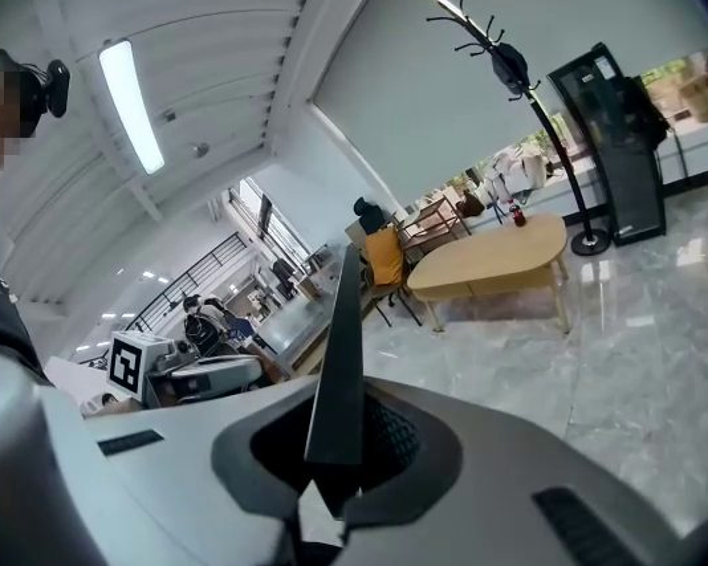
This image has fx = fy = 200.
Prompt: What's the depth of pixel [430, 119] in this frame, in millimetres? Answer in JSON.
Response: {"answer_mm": 1489}

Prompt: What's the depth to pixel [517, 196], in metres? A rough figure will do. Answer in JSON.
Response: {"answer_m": 1.28}

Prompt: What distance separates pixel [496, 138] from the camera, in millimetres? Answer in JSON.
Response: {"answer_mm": 1253}

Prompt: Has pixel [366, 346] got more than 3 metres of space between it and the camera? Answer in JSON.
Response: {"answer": false}

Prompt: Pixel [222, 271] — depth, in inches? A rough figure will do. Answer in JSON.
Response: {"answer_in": 161}

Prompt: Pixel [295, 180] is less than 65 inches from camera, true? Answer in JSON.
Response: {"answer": false}

